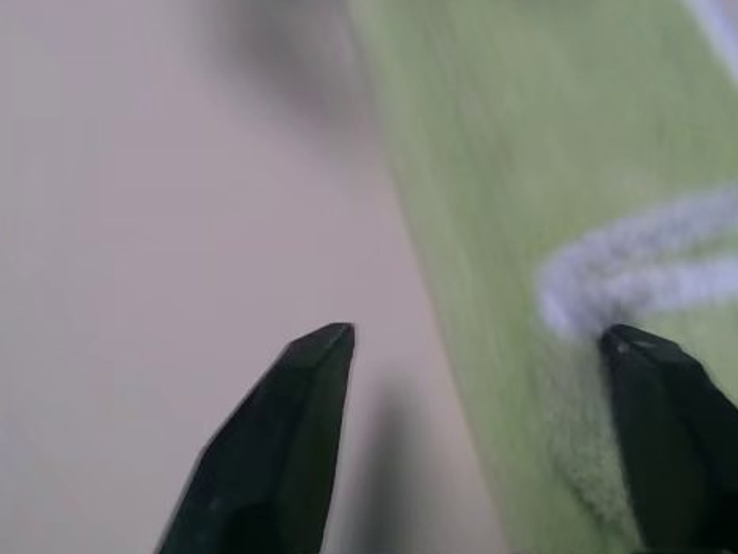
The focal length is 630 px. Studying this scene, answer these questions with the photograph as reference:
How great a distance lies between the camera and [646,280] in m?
0.168

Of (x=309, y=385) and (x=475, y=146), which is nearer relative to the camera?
(x=309, y=385)

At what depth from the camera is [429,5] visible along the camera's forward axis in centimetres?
21.8

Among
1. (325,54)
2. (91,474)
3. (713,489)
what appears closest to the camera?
(713,489)

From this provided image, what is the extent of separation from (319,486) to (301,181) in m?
0.121

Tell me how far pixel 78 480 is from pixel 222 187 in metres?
0.093

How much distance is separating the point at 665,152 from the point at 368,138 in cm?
9.5

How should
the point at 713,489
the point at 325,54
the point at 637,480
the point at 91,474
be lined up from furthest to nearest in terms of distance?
1. the point at 325,54
2. the point at 91,474
3. the point at 637,480
4. the point at 713,489

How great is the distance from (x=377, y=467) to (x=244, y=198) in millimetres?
92

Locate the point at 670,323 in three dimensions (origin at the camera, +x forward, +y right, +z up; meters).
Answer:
(0.160, 0.080, -0.012)

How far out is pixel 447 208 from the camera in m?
0.188

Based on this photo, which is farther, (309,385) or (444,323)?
(444,323)

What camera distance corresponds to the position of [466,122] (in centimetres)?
19.8

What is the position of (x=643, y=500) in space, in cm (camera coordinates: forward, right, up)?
(9.8, 4.5, -3.7)

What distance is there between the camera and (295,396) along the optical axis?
9.2 centimetres

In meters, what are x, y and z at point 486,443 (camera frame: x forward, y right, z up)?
(0.159, 0.031, -0.044)

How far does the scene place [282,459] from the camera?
0.079 meters

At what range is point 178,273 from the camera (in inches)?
7.33

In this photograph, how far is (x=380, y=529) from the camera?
153 millimetres

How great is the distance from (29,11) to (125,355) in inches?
5.59

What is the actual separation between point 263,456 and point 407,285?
10.9 centimetres

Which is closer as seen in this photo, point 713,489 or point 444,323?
point 713,489

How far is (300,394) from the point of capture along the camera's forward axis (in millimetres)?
92
